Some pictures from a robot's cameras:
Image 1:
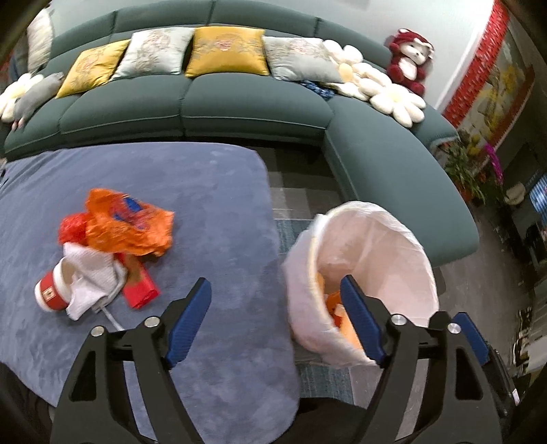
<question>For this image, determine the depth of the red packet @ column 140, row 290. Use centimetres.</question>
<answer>Estimated at 23 cm.</answer>
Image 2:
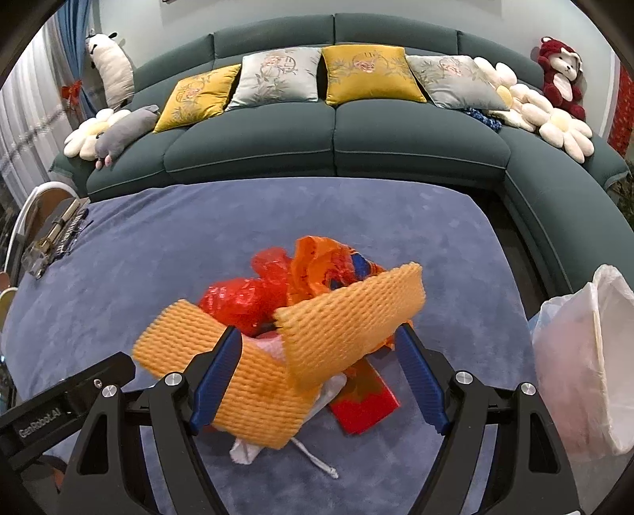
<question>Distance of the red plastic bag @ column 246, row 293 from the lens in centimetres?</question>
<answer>Roughly 19 cm from the viewpoint.</answer>
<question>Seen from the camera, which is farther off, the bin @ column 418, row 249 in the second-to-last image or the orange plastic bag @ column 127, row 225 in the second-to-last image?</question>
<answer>The bin, by depth.</answer>
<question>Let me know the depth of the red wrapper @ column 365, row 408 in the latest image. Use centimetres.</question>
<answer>It's roughly 18 cm from the lens.</answer>
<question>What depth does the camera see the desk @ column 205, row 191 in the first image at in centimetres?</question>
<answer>38 cm or so.</answer>
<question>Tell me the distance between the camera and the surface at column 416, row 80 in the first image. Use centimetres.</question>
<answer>119 cm.</answer>
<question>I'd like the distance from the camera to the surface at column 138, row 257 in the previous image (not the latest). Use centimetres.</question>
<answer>27 cm.</answer>
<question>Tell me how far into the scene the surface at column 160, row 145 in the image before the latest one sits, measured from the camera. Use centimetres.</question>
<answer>42 cm or so.</answer>
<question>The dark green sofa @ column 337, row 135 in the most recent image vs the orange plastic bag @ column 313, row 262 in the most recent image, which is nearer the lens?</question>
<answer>The orange plastic bag is in front.</answer>
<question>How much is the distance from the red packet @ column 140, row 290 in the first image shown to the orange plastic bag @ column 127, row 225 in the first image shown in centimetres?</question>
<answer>Straight line: 9 cm.</answer>
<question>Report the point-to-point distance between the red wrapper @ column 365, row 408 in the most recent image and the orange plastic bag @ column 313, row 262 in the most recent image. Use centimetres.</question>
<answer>Looks like 13 cm.</answer>
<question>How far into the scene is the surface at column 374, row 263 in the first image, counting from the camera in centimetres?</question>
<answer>Estimated at 38 cm.</answer>
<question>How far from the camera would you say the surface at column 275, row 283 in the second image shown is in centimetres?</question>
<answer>19 cm or so.</answer>
